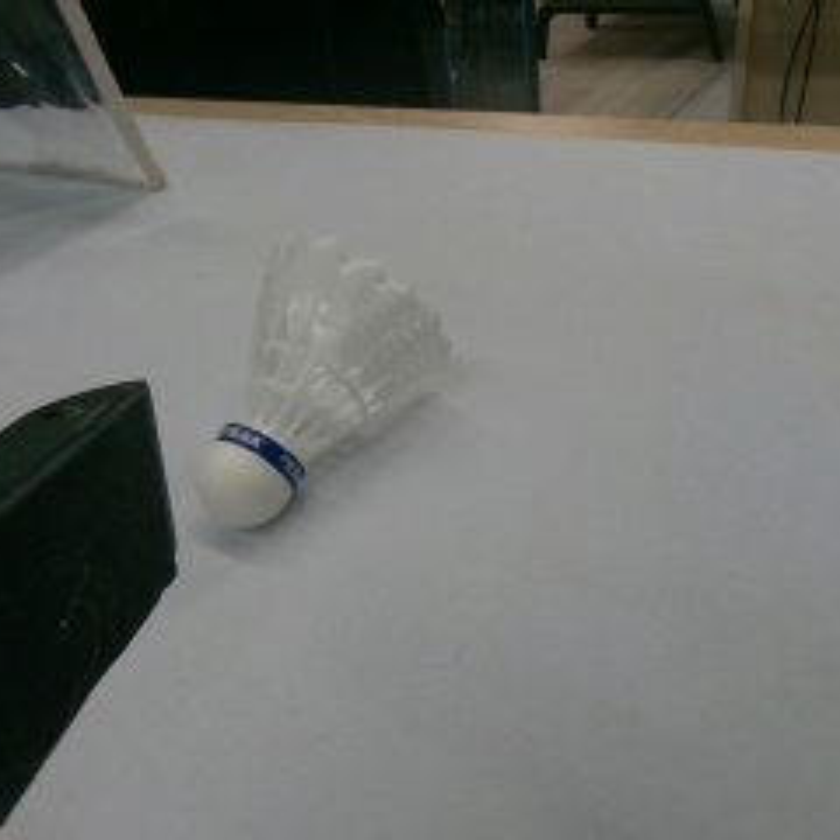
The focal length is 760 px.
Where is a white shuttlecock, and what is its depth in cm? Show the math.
Location: (348, 337)
Opposite edges: (201, 472), (391, 281)
Span in the image = √((391 - 201)² + (472 - 281)²) = 269 px
Actual span ≈ 8.0 cm
Distance from the camera = focal length · actual span / span in the image = 760 · 8.0 / 269 = 22.6 cm
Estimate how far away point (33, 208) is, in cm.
44.1
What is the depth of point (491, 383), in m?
0.259
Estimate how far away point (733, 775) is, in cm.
14.5
